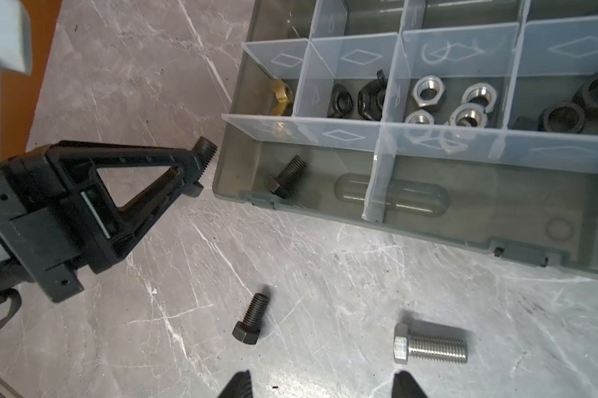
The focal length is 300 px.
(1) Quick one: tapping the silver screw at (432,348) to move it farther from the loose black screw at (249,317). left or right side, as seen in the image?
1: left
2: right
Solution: 1
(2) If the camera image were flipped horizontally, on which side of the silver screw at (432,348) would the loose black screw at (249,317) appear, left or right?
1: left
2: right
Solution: 2
